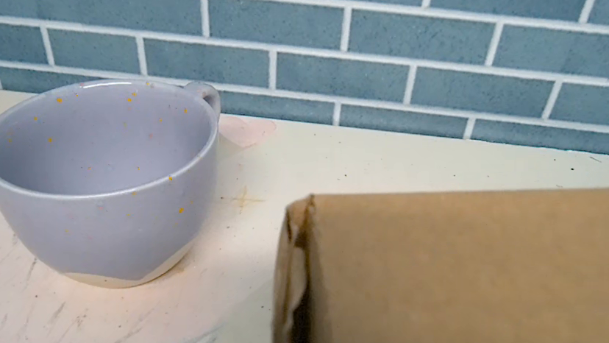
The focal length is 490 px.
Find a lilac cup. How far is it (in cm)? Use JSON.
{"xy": [104, 175], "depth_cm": 33.3}
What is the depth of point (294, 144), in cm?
42.4
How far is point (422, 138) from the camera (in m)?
0.442
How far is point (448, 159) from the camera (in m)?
0.417
